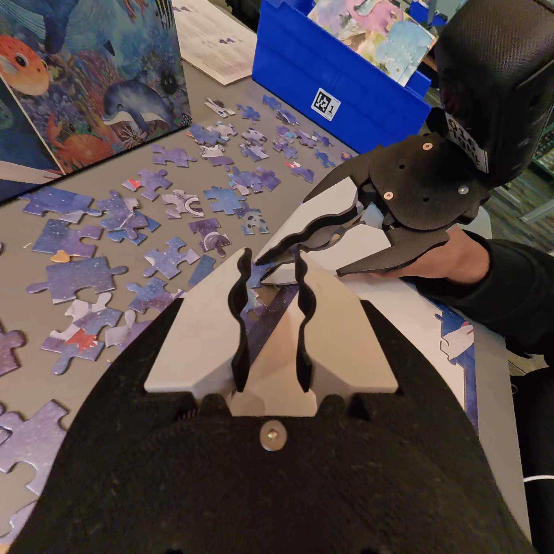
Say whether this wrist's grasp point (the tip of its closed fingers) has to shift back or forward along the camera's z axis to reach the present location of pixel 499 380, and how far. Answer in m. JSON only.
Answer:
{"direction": "forward", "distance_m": 0.099}

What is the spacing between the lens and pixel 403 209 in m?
0.16

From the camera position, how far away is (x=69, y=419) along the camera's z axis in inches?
4.61

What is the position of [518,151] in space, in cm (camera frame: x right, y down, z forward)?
(12.3, -6.4, 11.9)

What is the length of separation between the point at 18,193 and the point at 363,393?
0.24 metres

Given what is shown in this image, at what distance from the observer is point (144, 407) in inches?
2.31

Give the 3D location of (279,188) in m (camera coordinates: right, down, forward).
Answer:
(0.003, -0.105, 0.275)

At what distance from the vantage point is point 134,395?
61 millimetres

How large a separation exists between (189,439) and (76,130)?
0.23m

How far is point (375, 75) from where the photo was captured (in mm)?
320

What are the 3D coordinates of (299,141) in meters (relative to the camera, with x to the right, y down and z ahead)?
(0.034, -0.203, 0.348)

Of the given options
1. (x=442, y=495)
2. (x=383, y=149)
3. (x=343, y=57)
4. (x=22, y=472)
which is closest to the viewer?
(x=442, y=495)

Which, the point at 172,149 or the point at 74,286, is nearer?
the point at 74,286

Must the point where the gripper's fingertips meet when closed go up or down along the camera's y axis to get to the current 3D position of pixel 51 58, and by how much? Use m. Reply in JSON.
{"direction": "up", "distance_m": 0.126}

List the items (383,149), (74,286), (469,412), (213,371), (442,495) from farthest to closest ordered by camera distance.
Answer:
(469,412) > (383,149) > (74,286) > (213,371) > (442,495)

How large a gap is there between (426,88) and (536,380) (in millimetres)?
519

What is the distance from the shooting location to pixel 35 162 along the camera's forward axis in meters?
0.16

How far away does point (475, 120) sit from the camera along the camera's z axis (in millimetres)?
104

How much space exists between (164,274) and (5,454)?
0.368 feet

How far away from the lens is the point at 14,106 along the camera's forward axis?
14.2cm

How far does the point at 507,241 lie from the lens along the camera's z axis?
0.25m

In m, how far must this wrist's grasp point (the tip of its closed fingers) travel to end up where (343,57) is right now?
0.35

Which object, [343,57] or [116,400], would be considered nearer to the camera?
[116,400]

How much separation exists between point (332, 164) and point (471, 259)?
0.23 meters

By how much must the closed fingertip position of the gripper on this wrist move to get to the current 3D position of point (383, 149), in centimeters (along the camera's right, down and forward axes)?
(7.8, -7.9, 1.7)

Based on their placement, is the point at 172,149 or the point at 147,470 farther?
the point at 172,149
